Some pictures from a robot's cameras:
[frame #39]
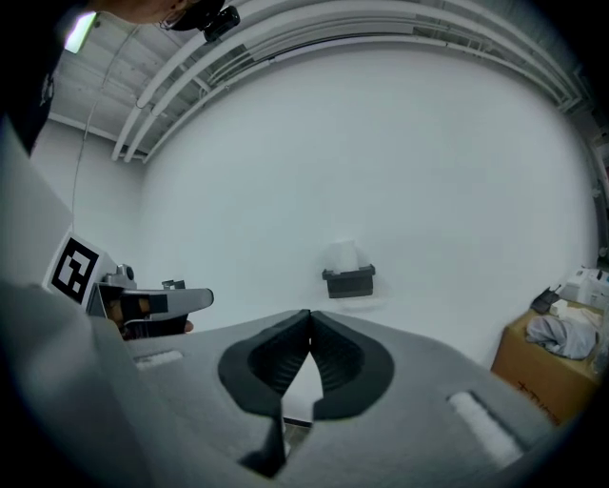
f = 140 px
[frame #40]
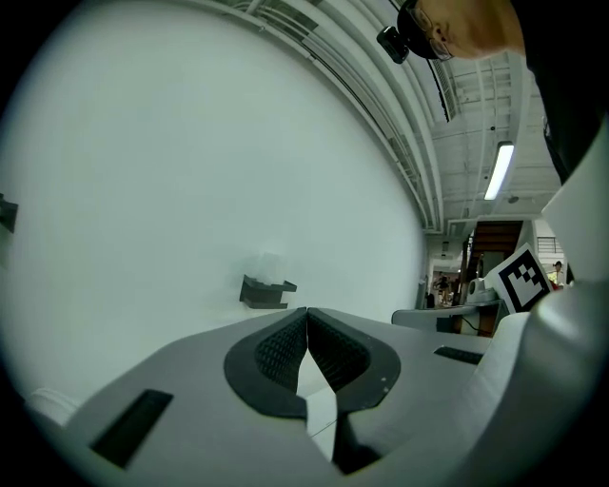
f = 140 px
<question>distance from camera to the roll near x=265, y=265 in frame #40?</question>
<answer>529 mm</answer>
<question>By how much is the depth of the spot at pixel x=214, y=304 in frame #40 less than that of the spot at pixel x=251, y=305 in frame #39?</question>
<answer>238 mm</answer>
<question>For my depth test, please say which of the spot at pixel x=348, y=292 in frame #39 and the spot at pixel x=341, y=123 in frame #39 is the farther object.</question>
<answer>The spot at pixel x=341, y=123 in frame #39</answer>
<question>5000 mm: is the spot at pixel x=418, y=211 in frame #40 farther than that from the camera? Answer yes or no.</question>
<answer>No</answer>
